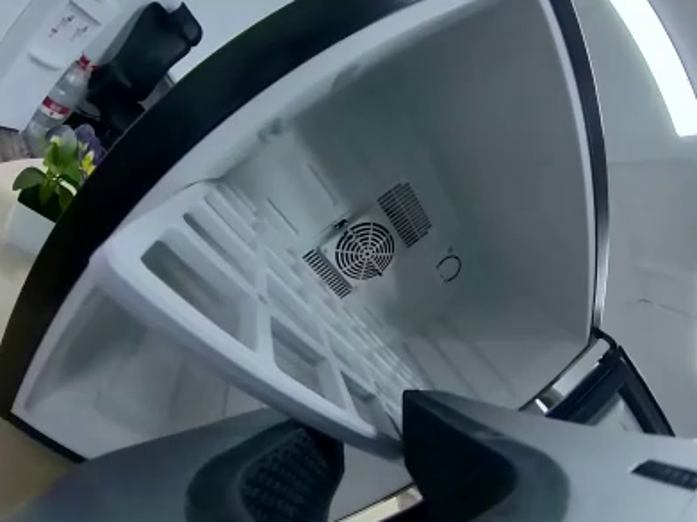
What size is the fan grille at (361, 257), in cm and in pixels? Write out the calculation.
True span ≈ 7.8 cm
Endpoints: (351, 277), (378, 225)
Apparent span = √((378 − 351)² + (277 − 225)²) = 59 px
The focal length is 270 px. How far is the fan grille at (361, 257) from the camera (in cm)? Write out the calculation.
Distance = focal length × true span / apparent span = 270 × 7.8 / 59 = 35.7 cm
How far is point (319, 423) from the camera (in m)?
0.072
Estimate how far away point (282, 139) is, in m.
0.258
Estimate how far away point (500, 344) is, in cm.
33.9
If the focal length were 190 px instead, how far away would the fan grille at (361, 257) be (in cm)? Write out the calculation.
Distance = focal length × true span / apparent span = 190 × 7.8 / 59 = 25.1 cm
